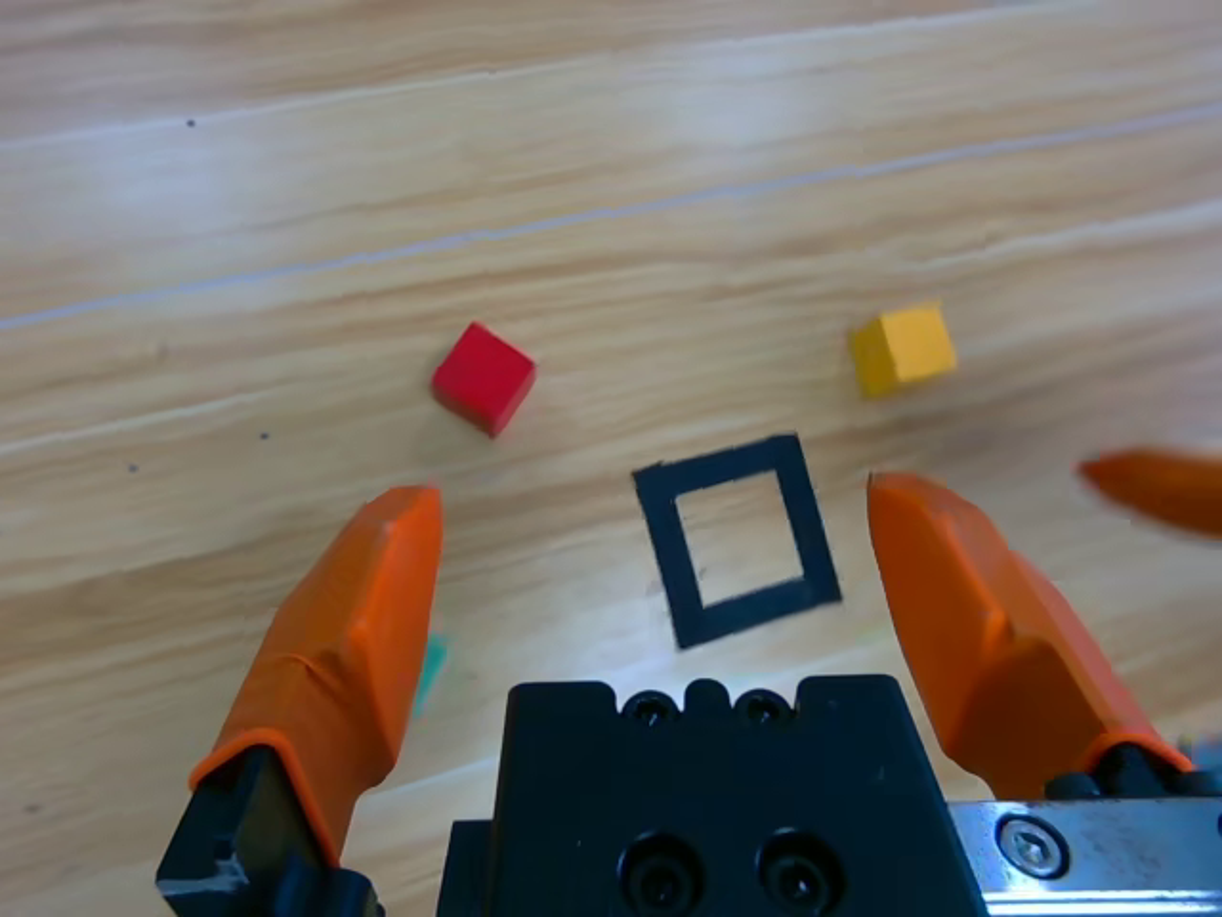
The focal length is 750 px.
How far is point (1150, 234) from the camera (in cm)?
50.4
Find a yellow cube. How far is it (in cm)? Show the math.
Position in the image: (905, 348)
Edges: (891, 313), (912, 383)
Size in pixels = √((912 − 891)² + (383 − 313)²) = 73 px
Actual size ≈ 4.1 cm
Distance from the camera = focal length × actual size ÷ size in pixels = 750 × 4.1 ÷ 73 = 42.1 cm
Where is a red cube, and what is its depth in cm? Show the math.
Position in the image: (485, 377)
Edges: (448, 355), (519, 403)
Size in pixels = √((519 − 448)² + (403 − 355)²) = 86 px
Actual size ≈ 4.3 cm
Distance from the camera = focal length × actual size ÷ size in pixels = 750 × 4.3 ÷ 86 = 37.5 cm
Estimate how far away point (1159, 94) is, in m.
0.523
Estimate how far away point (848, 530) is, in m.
0.440
